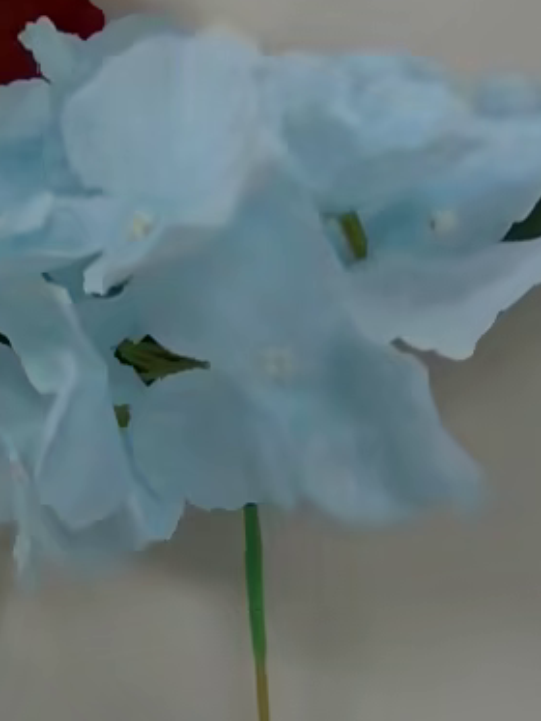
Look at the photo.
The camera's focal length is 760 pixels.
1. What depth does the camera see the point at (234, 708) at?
21.1 cm
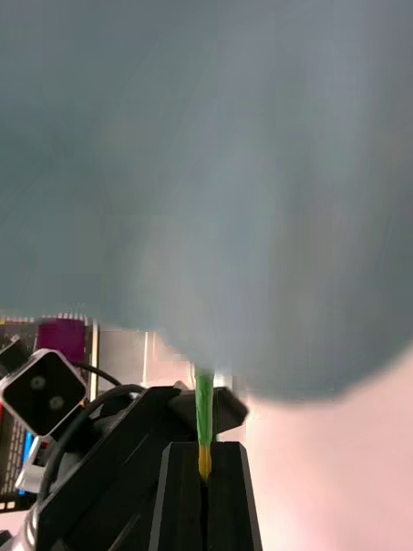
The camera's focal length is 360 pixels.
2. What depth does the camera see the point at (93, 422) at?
24.6 cm
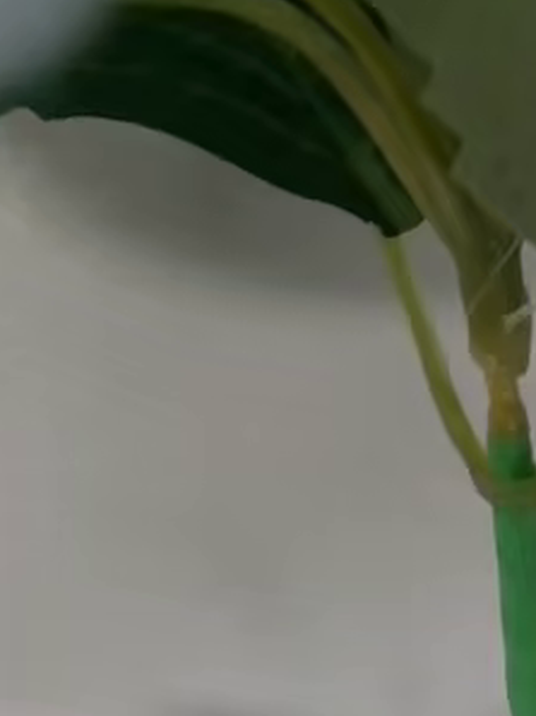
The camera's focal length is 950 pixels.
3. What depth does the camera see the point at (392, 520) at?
11.5 cm
